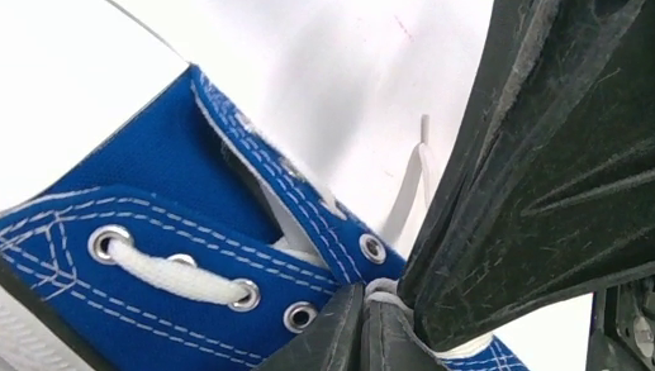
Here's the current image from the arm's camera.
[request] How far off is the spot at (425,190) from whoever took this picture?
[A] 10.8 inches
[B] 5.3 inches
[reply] [A]
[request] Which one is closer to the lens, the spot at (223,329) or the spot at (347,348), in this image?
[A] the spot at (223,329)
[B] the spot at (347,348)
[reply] [B]
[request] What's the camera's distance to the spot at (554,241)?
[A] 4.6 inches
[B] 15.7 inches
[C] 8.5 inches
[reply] [A]
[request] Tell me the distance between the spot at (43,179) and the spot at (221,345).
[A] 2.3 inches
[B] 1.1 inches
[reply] [A]
